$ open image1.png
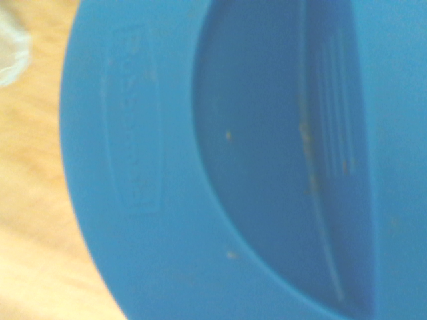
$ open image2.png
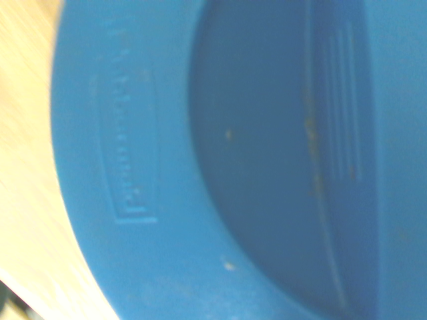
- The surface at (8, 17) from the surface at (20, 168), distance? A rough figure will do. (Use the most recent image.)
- 6 inches
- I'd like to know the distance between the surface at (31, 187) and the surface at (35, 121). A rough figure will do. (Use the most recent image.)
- 3 inches
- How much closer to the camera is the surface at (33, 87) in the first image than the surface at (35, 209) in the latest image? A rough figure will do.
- 3 inches
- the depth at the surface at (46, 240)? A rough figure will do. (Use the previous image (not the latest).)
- 15 inches
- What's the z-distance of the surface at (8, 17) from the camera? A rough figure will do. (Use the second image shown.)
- 13 inches
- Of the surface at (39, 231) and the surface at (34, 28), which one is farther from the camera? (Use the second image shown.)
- The surface at (39, 231)
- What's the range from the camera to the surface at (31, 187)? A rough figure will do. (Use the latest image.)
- 17 inches
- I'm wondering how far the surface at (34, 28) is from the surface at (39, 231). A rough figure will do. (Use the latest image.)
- 9 inches
